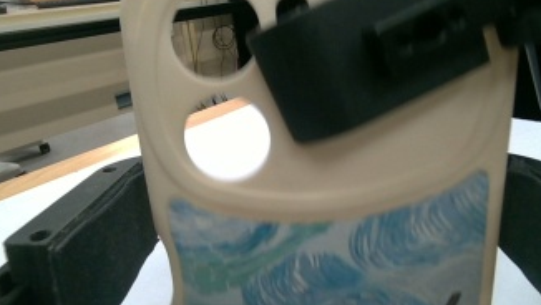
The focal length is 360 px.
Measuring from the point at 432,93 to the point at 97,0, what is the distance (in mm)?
1734

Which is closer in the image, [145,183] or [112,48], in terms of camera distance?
[145,183]

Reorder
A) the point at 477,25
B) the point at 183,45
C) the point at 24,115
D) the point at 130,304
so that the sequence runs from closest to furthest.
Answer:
the point at 477,25, the point at 130,304, the point at 24,115, the point at 183,45

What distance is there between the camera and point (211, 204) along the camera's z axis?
0.261 feet

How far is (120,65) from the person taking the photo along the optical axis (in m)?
1.439

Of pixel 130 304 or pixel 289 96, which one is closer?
pixel 289 96

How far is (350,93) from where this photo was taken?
0.226 ft

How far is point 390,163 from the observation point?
0.073 m

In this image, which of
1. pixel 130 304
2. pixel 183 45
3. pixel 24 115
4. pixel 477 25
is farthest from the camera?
pixel 183 45

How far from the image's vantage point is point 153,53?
71mm

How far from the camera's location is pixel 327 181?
76 millimetres

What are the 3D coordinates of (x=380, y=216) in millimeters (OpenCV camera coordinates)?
(24, 14, 77)

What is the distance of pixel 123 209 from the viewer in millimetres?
78

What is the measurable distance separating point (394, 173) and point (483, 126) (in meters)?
0.020

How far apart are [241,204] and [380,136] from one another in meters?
0.033

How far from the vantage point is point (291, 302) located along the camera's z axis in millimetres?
84

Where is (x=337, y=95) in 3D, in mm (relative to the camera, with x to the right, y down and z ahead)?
(13, -11, 69)

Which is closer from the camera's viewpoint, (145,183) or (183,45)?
(145,183)

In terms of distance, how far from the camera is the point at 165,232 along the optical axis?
0.273 feet

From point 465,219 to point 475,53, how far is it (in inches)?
1.40

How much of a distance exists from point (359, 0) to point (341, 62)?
0.037 ft

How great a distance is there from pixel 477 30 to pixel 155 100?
6.4 centimetres

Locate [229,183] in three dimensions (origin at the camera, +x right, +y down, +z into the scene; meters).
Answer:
(-0.009, 0.007, 0.078)
